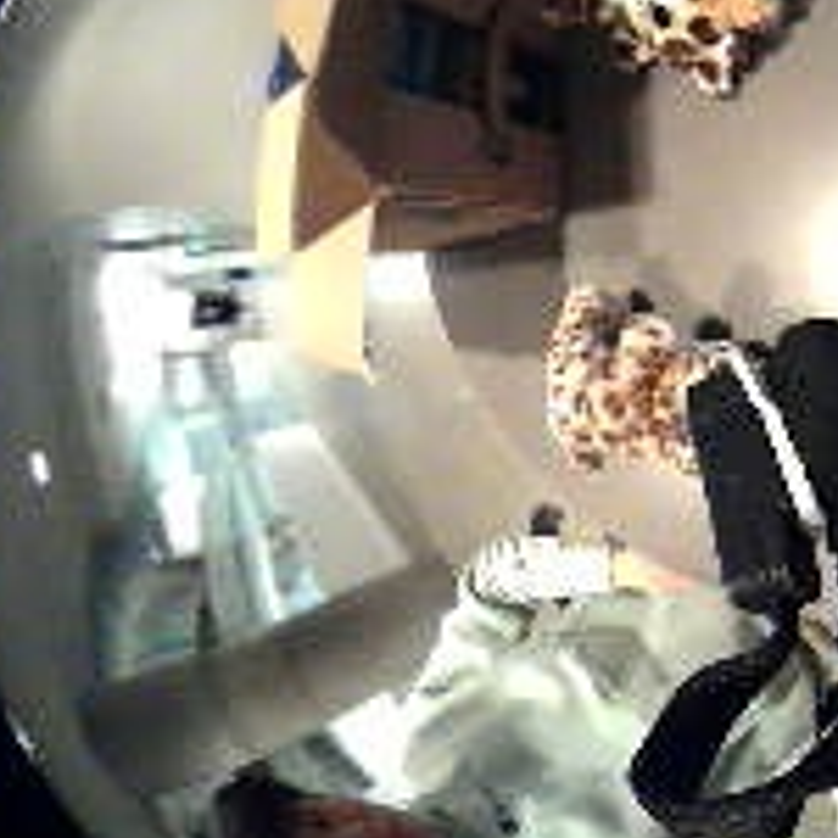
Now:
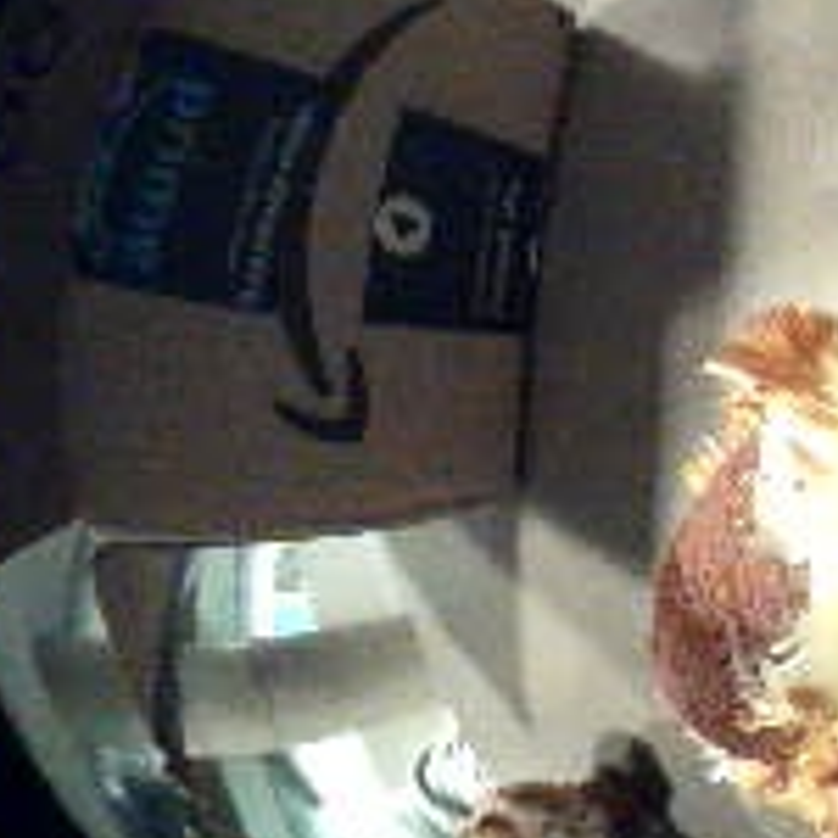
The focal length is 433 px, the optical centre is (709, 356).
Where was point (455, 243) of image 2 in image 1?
[525, 86]
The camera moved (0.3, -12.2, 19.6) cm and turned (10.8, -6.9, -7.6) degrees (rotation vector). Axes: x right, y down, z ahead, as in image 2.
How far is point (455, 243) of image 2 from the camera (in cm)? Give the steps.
Same point in image 1: (525, 86)
Lens distortion: too large to triangulate
Estimated depth: about 11.9 cm
